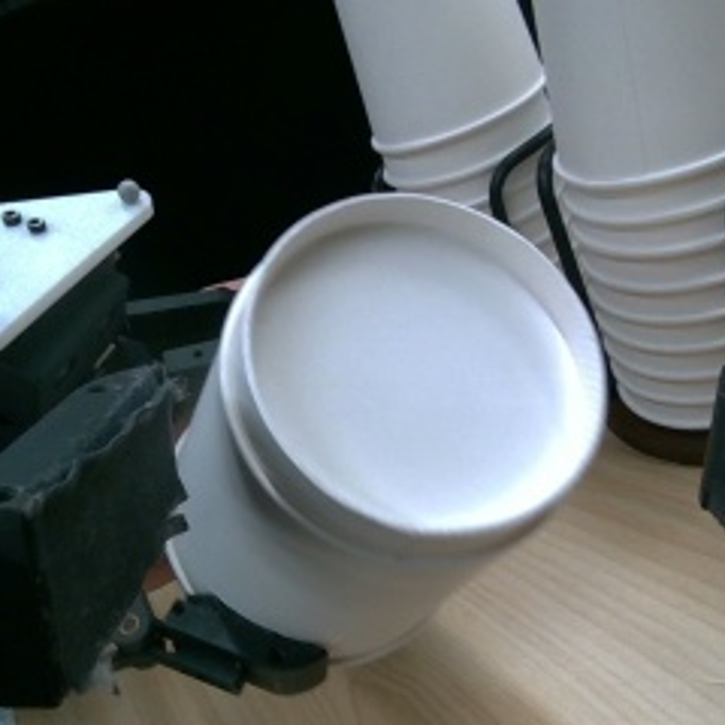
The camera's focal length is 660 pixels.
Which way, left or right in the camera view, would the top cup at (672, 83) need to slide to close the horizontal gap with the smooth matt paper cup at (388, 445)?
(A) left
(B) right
A
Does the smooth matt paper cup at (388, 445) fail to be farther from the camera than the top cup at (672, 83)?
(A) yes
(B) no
A
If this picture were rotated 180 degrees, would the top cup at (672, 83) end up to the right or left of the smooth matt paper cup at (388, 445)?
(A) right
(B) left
B
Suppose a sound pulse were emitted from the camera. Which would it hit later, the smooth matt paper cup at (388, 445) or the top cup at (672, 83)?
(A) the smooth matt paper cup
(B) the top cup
B
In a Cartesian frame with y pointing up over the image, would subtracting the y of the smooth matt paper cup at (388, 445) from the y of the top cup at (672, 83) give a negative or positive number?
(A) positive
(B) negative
A
